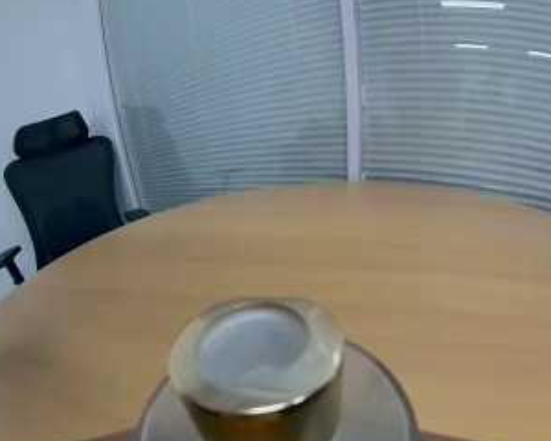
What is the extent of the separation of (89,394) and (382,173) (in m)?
0.77

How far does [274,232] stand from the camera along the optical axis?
39.7cm

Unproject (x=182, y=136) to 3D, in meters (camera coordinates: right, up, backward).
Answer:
(-0.353, 0.331, -1.066)

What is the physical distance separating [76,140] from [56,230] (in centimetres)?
42.5

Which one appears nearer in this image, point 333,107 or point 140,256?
point 140,256

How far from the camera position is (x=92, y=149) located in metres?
1.19

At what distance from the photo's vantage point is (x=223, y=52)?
86.4 centimetres

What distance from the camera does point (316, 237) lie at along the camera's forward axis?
36.4 cm

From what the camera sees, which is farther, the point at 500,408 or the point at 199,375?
the point at 500,408

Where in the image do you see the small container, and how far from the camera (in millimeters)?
(258, 375), 57 millimeters

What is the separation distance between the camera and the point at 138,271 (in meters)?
0.32

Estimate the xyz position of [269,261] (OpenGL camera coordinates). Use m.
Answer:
(-0.007, -0.045, -0.306)

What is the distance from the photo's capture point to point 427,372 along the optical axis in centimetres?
13.7

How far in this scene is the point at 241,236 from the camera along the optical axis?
39.7 cm

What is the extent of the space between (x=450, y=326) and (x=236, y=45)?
942 millimetres

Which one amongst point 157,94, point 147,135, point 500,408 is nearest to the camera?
point 500,408

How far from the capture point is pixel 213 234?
0.42 m
